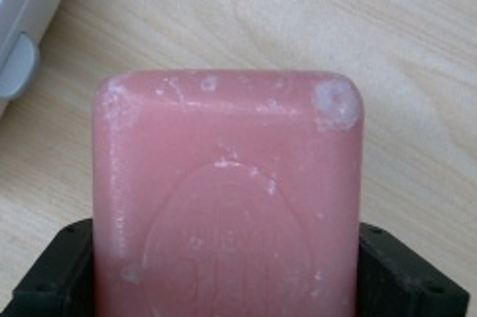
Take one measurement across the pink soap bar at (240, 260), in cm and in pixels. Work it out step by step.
True span ≈ 5.0 cm
Endpoints: (95, 260), (355, 260)
Apparent span = 355 - 95 = 260 px
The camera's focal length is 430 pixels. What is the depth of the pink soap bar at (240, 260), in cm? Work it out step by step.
Depth = focal length · true span / apparent span = 430 · 5.0 / 260 = 8.3 cm
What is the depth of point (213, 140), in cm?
7.7
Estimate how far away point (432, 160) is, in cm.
15.9
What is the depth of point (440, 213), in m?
0.16
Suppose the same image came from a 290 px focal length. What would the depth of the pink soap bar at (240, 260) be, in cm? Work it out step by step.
Depth = focal length · true span / apparent span = 290 · 5.0 / 260 = 5.6 cm
